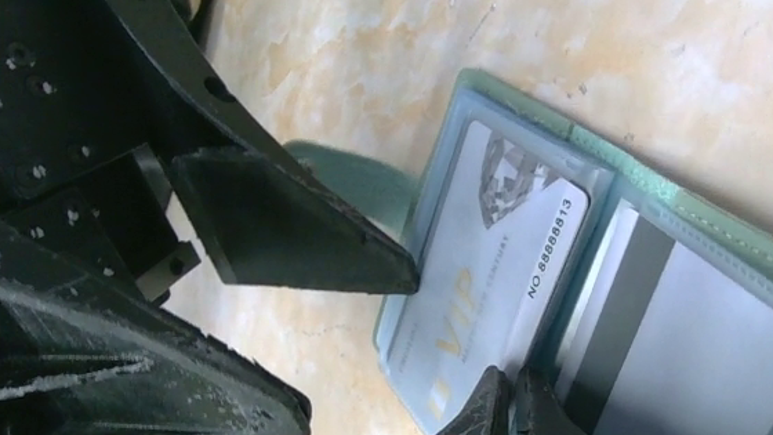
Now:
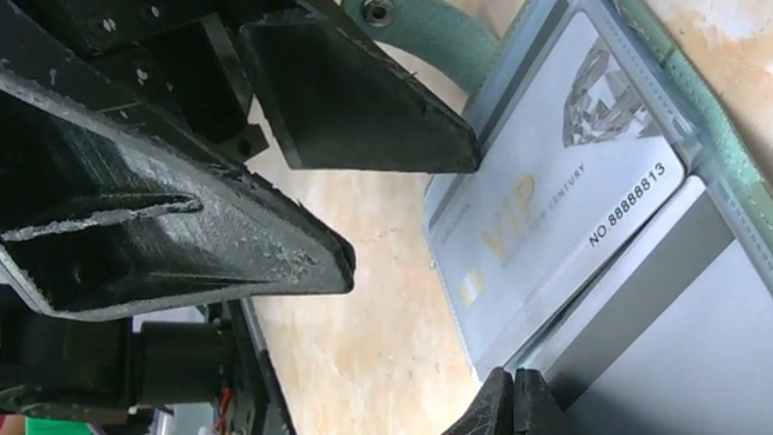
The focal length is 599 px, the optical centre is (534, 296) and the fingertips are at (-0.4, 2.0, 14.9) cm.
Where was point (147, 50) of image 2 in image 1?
[76, 188]
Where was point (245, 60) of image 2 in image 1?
[177, 185]
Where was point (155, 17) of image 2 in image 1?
[85, 156]
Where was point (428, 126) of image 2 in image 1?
[368, 254]
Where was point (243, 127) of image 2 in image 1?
[175, 247]
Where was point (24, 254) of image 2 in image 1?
out of view
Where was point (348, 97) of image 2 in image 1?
[287, 227]
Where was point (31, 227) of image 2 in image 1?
out of view
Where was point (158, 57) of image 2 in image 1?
[87, 192]
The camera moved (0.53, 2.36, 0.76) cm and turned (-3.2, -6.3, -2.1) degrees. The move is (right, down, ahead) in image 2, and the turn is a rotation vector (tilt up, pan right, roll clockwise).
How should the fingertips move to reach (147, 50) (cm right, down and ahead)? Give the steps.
Same point in image 1: (76, 188)
Lens distortion: small
Corrected for the turn = (76, 188) rotated by (3.2, 6.3, 2.1) degrees = (173, 148)
Parallax in y = 148 - 50 = 98 px
Pixels from centre = 148 - 296 = -148 px
Depth = (focal length * move down - pixels from centre * move ahead) / parallax = (599 * 2.36 - (-148) * 0.76) / 98 = (1413.64 - (-112.48)) / 98 = 1526.12 / 98 = 15.6 cm
Right of the camera: about -10.3 cm
Down from the camera: about -6.5 cm
From the fingertips = (right, down, depth) - fingertips = (-10.3, -6.5, 15.6) - (-0.4, 2.0, 14.9) = (-9.9, -8.5, 0.7) cm
Would the fingertips close on that exact spot? no
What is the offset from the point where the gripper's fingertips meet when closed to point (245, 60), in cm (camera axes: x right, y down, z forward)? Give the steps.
Same point in image 1: (177, 185)
Lens distortion: small
Corrected for the turn = (177, 185) rotated by (3.2, 6.3, 2.1) degrees = (262, 146)
Parallax in y = 146 - 60 = 86 px
Pixels from centre = 146 - 296 = -150 px
Depth = (focal length * move down - pixels from centre * move ahead) / parallax = (599 * 2.36 - (-150) * 0.76) / 86 = (1413.64 - (-114)) / 86 = 1527.64 / 86 = 17.8 cm
Right of the camera: about -8.7 cm
Down from the camera: about -7.1 cm
From the fingertips = (right, down, depth) - fingertips = (-8.7, -7.1, 17.8) - (-0.4, 2.0, 14.9) = (-8.3, -9.1, 2.9) cm
Would the fingertips close on that exact spot? no
